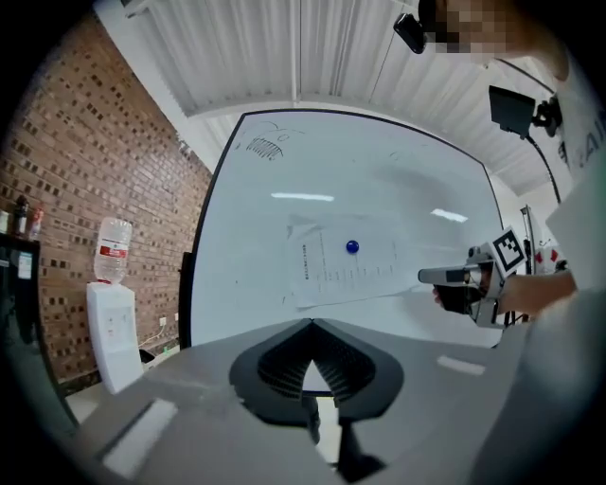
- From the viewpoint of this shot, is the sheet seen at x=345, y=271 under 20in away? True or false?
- true
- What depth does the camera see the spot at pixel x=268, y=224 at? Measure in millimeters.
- 338mm
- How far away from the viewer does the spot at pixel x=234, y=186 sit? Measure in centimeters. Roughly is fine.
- 36cm
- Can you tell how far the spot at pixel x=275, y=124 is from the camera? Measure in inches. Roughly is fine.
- 16in
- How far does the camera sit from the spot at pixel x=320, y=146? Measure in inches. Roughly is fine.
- 15in
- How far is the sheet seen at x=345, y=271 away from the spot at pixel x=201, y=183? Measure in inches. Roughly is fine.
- 75in
